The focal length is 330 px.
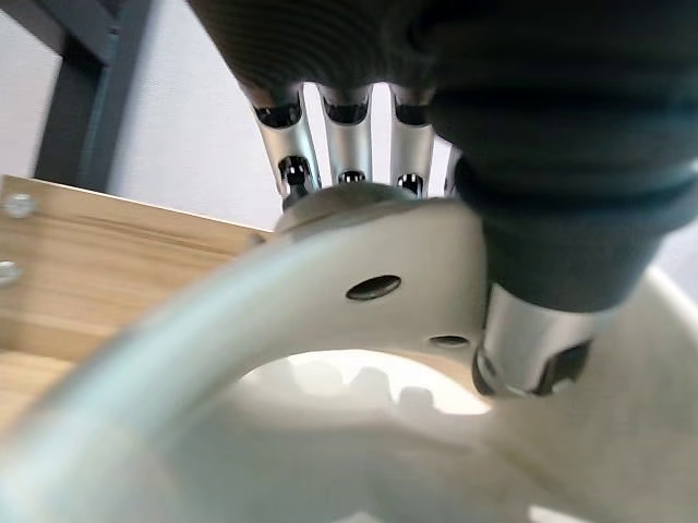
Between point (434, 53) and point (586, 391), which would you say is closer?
point (434, 53)

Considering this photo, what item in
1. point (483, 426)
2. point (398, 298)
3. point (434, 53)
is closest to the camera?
point (434, 53)

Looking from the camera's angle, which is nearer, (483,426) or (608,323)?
(608,323)

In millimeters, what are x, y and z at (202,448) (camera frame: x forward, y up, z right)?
(82, -44, -39)

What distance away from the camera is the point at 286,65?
67 millimetres

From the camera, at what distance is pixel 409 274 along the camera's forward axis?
0.073 meters

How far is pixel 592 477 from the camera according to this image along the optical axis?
91 mm

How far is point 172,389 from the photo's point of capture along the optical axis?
0.072 metres

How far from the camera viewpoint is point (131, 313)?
0.357 feet

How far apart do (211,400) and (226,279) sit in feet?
0.113

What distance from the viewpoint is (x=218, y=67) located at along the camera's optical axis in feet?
0.574

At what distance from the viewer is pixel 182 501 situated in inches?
2.81

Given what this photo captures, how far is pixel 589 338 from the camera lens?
0.073 metres

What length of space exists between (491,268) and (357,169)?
8.7cm

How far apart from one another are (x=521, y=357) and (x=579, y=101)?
0.172ft

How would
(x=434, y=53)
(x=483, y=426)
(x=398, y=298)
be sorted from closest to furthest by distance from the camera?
(x=434, y=53) → (x=398, y=298) → (x=483, y=426)

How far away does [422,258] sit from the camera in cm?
6.9

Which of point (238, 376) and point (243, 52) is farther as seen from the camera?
point (238, 376)

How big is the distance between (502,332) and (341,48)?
66mm

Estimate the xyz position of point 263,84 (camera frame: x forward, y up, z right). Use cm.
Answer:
(7.4, 4.2, -2.1)

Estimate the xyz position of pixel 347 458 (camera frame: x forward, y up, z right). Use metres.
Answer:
(0.102, -0.058, -0.003)

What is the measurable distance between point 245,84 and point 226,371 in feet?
0.223

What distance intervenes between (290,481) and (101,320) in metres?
0.079
